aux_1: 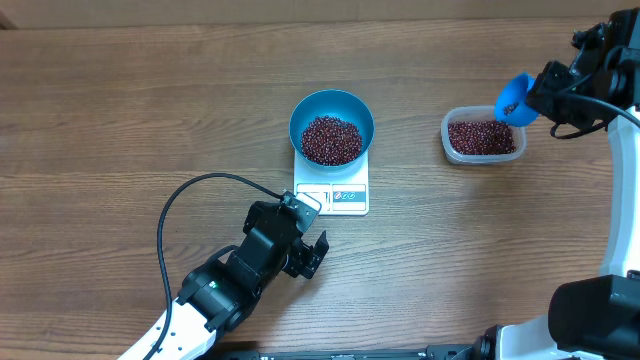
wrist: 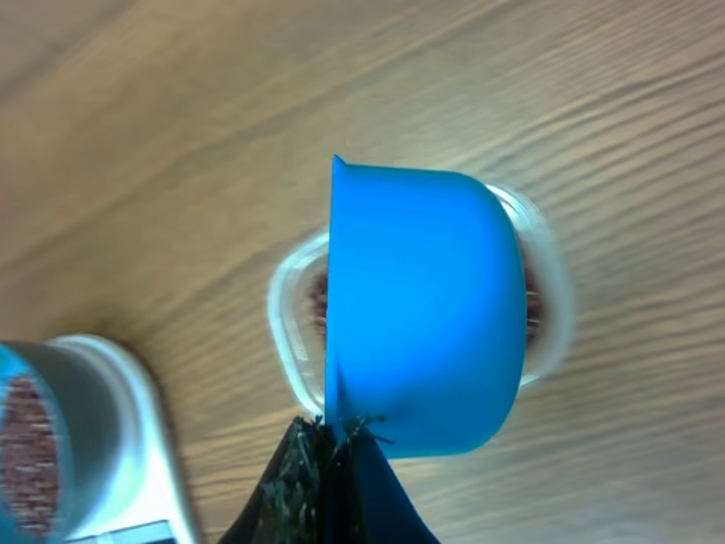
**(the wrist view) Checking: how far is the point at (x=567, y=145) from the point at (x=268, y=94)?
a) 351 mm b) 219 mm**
b) 219 mm

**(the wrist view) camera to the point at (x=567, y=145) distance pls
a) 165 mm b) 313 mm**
b) 313 mm

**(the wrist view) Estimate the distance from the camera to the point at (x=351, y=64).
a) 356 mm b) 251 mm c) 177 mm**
a) 356 mm

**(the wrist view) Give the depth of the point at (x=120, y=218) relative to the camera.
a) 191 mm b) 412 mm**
b) 412 mm

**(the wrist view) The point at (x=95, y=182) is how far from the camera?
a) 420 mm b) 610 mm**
a) 420 mm

